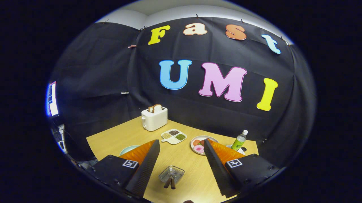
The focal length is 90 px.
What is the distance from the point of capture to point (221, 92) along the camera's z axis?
0.660m

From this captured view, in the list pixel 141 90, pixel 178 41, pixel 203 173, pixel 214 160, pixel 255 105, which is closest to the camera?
pixel 214 160

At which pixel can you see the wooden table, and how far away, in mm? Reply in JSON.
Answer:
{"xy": [119, 138], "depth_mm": 523}

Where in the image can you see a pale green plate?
(129,148)

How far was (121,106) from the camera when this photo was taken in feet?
3.314

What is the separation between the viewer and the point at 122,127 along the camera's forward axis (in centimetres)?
68.3

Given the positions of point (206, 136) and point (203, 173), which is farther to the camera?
point (206, 136)

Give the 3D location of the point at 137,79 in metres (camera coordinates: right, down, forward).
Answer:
(-0.554, -0.357, 0.990)

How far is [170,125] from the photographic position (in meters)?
0.840

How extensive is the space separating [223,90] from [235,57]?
1.059 feet

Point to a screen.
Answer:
(51,99)

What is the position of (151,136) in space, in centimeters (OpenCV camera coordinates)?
(-24.1, 27.1, 63.2)

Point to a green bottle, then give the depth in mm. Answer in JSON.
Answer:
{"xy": [239, 140], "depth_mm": 402}

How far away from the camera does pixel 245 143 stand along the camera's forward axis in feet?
1.839

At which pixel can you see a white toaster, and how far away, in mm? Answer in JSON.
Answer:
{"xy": [154, 118], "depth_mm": 673}

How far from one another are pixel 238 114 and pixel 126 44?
60.92 inches

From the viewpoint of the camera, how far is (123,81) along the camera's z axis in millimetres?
950

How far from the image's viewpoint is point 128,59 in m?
0.895

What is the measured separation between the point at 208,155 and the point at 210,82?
65.2cm

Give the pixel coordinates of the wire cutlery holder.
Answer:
[171,172]

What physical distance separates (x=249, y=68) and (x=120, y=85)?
1.337 metres

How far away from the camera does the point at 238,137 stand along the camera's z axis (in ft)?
1.366

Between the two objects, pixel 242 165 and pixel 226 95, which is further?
pixel 226 95
